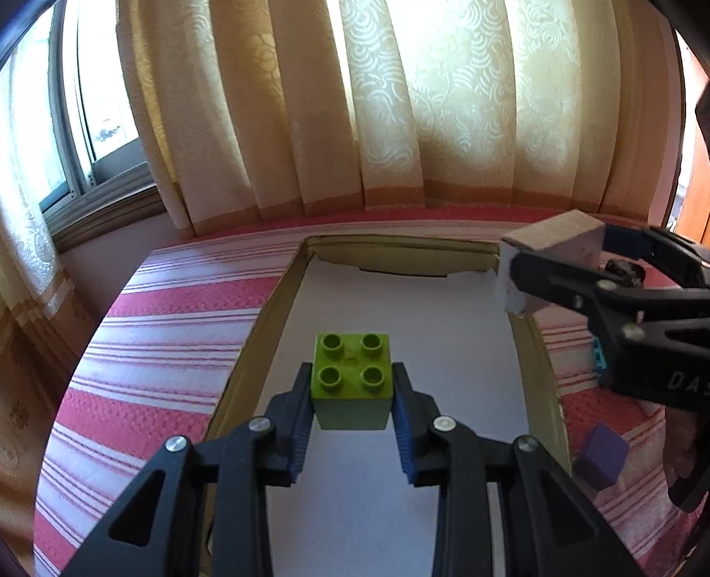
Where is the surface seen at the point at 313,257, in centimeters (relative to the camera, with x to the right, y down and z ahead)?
(-4.3, -3.3, 29.0)

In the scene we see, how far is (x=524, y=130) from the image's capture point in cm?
34.6

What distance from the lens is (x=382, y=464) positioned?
14.8cm

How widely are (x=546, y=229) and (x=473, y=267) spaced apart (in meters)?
0.152

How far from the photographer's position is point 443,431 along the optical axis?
2.83 inches

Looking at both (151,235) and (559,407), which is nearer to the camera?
(559,407)

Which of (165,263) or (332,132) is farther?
(165,263)

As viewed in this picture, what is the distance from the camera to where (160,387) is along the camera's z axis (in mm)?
200

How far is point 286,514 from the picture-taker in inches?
4.78

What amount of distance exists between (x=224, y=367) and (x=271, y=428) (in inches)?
6.80

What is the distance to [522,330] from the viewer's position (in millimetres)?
189

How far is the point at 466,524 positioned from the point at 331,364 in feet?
0.250

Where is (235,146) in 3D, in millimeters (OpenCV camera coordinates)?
(-163, -197, 326)

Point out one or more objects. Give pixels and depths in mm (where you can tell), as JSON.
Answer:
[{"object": "lime-green brick", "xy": [352, 380], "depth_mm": 100}, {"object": "purple cube", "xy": [600, 454]}, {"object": "red-and-white striped cloth", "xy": [175, 317], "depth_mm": 273}, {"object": "shallow gold tin tray", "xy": [263, 334], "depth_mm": 196}]

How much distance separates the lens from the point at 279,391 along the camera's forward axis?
0.626ft

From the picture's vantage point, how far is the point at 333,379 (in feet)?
0.331

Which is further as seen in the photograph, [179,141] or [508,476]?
[179,141]

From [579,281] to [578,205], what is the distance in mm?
536
